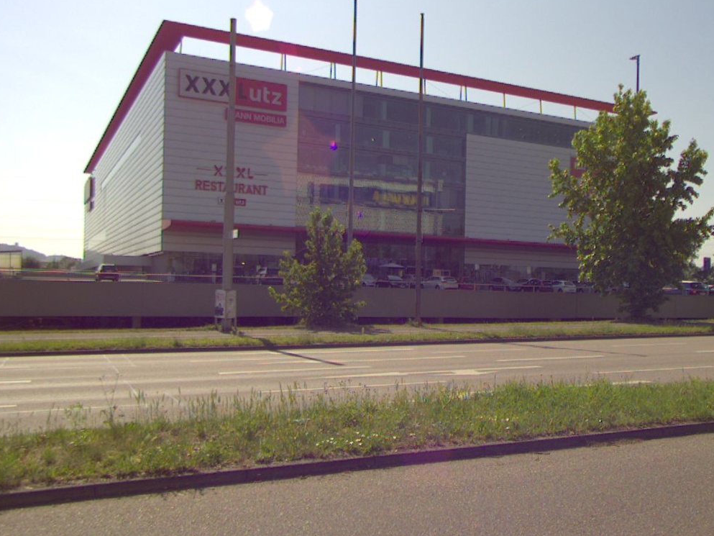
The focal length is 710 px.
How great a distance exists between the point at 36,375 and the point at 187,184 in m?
70.7

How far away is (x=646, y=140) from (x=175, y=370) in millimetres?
24886

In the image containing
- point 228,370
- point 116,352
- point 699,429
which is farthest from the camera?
point 116,352

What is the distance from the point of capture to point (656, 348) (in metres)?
16.5

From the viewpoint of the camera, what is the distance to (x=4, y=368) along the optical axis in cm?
1336

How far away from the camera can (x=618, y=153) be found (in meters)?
31.2

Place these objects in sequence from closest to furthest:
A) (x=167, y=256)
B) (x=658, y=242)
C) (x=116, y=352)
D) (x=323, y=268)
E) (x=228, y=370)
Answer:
(x=228, y=370)
(x=116, y=352)
(x=323, y=268)
(x=658, y=242)
(x=167, y=256)

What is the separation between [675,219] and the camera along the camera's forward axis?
2884cm

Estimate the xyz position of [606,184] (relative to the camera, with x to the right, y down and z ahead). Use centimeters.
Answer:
(1156, -371, 3239)

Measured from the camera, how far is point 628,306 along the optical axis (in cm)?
3191

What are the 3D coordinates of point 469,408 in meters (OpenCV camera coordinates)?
(1.02, 1.21, 6.29)

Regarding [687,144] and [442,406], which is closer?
[442,406]

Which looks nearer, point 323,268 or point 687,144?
point 323,268

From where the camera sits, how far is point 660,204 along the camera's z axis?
28.4 m

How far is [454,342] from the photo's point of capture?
63.8 ft

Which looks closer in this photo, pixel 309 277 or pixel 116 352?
pixel 116 352

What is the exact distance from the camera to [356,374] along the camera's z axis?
11655 millimetres

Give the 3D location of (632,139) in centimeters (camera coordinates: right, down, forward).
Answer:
(1268, -568, 3216)

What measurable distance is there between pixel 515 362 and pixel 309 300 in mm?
13439

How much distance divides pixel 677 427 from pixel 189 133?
79.1 m

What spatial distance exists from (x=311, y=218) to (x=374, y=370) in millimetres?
14700

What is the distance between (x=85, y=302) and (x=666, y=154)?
2436 centimetres

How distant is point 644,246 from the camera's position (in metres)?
31.3
